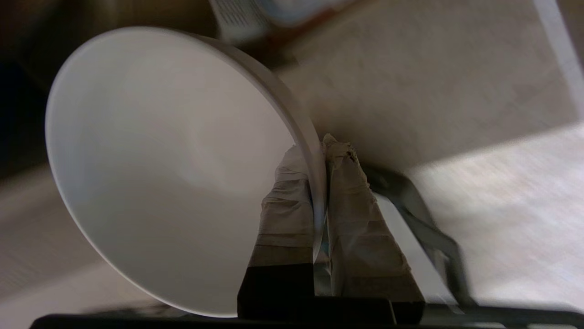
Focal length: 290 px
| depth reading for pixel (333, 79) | 65 cm |
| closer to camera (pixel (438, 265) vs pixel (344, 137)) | Pixel (438, 265) |
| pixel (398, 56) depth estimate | 58 cm |
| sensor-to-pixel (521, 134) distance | 56 cm |
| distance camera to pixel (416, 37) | 56 cm |
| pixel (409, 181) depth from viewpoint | 64 cm |
